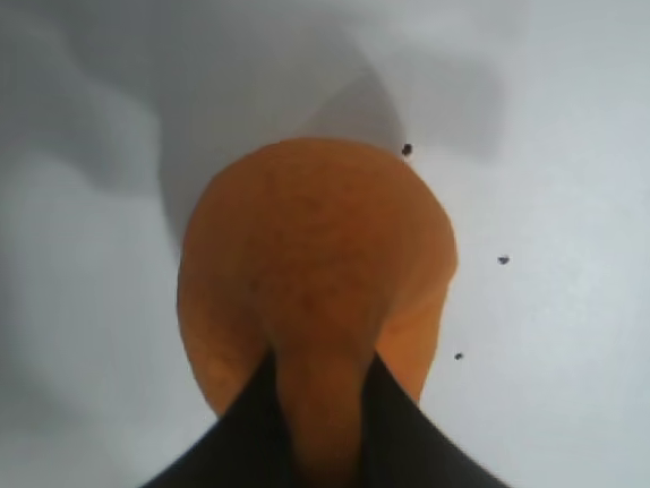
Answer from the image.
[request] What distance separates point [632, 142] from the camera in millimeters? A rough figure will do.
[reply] 164mm
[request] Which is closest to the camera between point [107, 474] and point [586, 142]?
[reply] Point [586, 142]
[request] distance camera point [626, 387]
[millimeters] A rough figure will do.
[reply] 196mm
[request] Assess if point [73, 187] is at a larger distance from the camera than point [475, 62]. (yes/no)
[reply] Yes
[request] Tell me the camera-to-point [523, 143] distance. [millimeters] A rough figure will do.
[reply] 166mm
